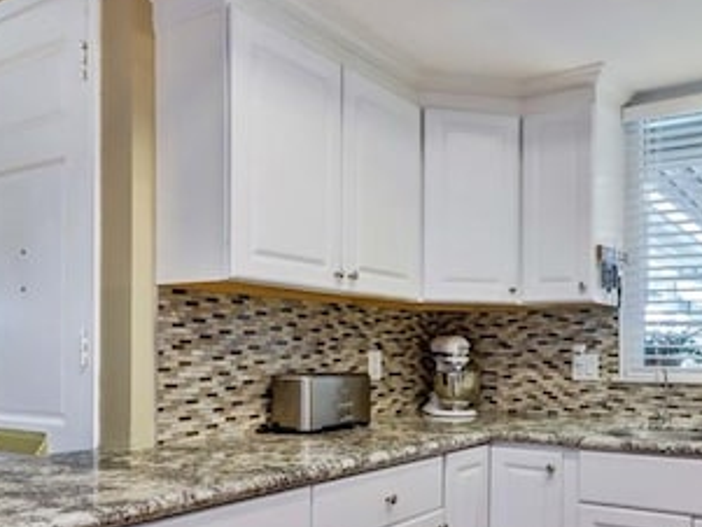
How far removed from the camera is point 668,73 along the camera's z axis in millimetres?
2662

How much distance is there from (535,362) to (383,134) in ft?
3.88

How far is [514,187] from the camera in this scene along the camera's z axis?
2.83 metres

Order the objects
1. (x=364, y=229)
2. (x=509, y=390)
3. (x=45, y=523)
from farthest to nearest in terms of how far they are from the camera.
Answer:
(x=509, y=390) → (x=364, y=229) → (x=45, y=523)

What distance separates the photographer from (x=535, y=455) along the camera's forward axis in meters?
2.31

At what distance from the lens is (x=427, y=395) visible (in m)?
3.25

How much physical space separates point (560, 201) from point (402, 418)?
1099 millimetres

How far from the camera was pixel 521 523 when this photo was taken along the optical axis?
230 cm

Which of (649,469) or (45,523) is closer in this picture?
(45,523)

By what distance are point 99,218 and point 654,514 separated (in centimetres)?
189

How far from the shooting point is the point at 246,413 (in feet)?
7.78

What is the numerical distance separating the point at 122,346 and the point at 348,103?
1054mm

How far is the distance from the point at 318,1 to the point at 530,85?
953mm

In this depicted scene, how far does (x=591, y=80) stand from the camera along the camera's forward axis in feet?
8.76

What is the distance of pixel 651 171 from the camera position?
2.87 meters

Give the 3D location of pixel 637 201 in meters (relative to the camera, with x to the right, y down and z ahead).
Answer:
(1.21, -0.26, 2.89)

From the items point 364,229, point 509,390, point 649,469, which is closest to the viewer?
point 649,469

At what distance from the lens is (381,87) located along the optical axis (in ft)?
8.61

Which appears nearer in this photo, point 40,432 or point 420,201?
point 40,432

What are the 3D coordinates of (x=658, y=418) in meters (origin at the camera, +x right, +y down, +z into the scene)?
(1.22, 0.61, 2.61)

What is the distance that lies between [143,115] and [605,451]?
1728mm

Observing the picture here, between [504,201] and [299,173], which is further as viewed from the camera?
[504,201]

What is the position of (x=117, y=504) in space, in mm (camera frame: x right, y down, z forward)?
(-430, 459, 1382)
